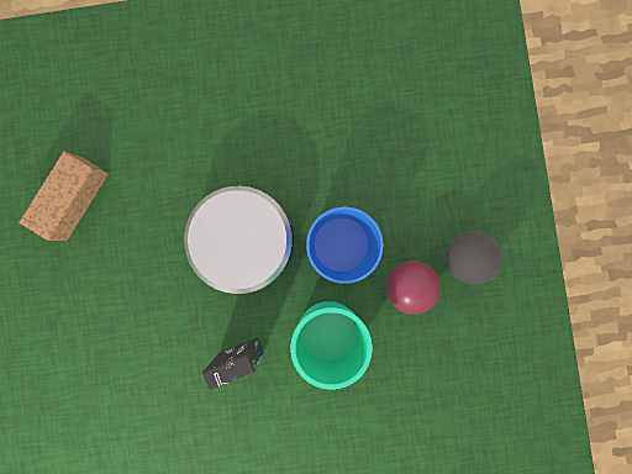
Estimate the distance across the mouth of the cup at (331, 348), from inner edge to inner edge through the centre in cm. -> 5.2
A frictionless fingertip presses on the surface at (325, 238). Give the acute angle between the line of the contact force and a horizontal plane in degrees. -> 90
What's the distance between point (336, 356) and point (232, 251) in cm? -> 12.5
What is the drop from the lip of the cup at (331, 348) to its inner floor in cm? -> 5.1
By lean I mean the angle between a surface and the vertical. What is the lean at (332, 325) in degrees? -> 90
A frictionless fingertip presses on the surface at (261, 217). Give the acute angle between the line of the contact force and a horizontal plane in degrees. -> 90
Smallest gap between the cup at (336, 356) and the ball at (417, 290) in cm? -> 2.9
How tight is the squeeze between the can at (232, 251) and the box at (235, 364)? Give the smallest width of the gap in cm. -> 4.2
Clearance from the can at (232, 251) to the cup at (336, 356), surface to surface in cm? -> 3.6
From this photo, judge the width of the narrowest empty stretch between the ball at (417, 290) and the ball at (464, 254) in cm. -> 1.2
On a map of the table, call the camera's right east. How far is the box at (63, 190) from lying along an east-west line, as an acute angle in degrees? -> 58
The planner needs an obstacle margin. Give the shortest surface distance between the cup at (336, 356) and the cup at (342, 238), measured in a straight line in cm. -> 1.8
